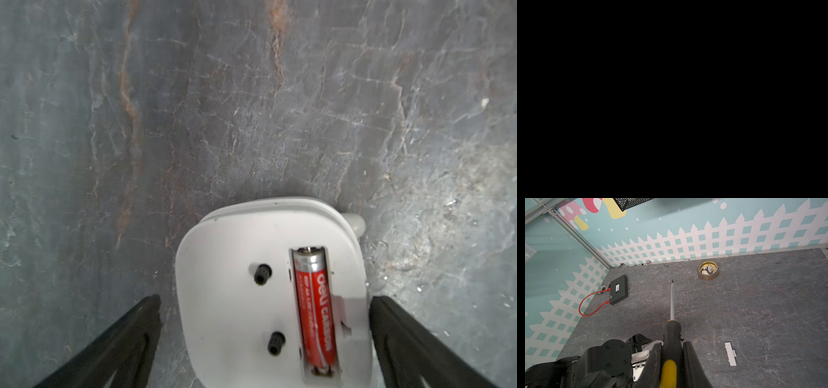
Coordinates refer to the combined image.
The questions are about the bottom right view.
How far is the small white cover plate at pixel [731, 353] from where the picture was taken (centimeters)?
34.3 centimeters.
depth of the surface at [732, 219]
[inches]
17.6 inches.
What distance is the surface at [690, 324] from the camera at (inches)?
16.7 inches.
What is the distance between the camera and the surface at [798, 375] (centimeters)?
28.9 centimeters.
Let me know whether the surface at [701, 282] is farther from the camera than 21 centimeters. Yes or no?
Yes.
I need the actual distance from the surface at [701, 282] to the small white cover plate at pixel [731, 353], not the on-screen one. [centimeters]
27.1 centimeters.
